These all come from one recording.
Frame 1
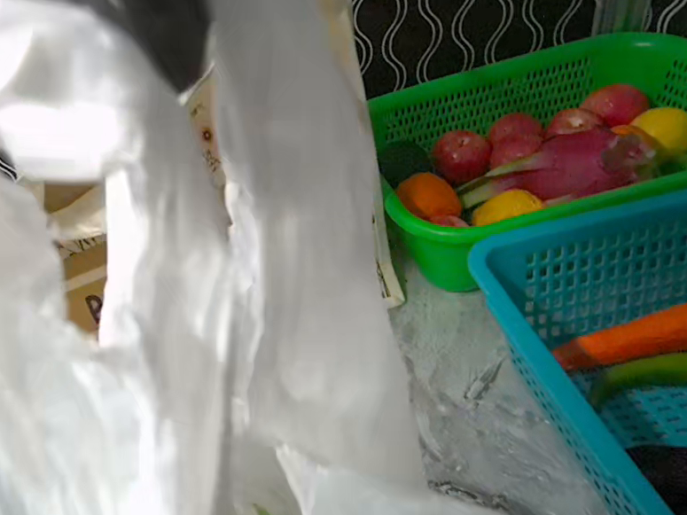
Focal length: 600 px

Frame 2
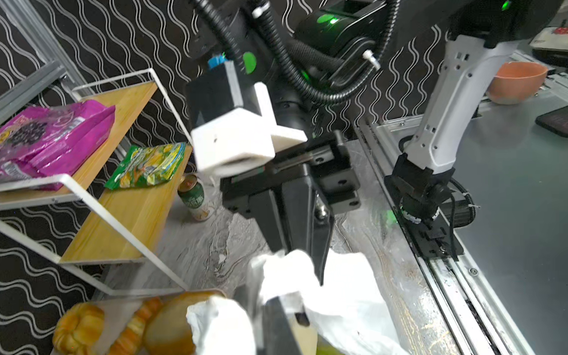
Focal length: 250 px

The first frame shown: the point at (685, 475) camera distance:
45.0 cm
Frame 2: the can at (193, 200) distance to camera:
59.7 cm
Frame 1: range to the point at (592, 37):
80.5 cm
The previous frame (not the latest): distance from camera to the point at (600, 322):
58.2 cm
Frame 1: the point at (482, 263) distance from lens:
50.7 cm
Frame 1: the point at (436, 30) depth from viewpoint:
76.5 cm
